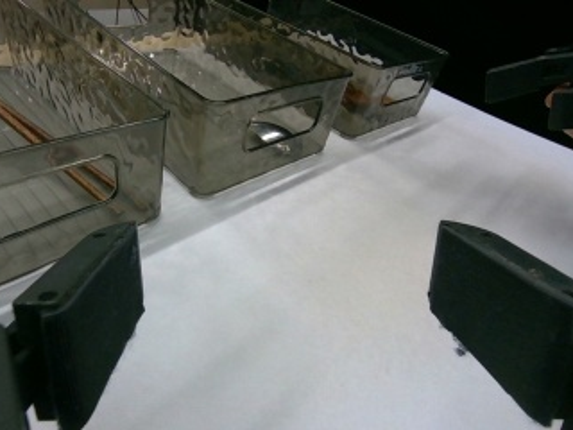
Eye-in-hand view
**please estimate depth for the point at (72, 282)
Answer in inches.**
3 in

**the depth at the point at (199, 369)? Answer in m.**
0.18 m

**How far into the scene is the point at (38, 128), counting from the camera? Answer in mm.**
283 mm

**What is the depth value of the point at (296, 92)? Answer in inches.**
11 in

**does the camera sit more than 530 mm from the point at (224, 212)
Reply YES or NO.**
NO

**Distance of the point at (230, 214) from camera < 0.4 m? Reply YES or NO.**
YES

